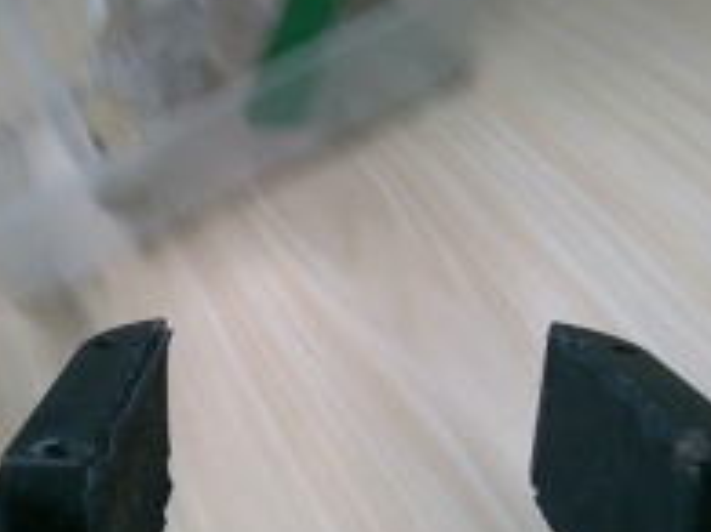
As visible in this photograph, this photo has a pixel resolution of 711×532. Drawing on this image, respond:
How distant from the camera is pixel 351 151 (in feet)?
1.043

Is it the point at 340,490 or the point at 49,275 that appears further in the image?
the point at 49,275

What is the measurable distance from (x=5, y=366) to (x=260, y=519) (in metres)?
0.122

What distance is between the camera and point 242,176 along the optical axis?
11.91 inches

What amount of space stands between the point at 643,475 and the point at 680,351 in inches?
6.70

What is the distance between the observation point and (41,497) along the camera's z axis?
2.54 inches

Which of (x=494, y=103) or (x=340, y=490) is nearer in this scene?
(x=340, y=490)

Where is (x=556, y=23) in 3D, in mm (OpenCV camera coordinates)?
(82, -99, 344)

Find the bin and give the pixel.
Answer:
(125, 85)

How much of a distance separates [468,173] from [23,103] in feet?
0.712

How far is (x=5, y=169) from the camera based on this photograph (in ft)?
1.162

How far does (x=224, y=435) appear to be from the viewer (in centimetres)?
24.5

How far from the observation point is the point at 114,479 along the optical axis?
0.069 m

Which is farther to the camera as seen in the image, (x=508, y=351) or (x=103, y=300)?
(x=103, y=300)

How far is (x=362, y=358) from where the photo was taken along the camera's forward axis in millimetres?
254

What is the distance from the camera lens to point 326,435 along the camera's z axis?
0.782 feet

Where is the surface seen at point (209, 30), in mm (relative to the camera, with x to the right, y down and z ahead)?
(-60, -96, 326)

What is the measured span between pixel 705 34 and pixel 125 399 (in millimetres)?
306
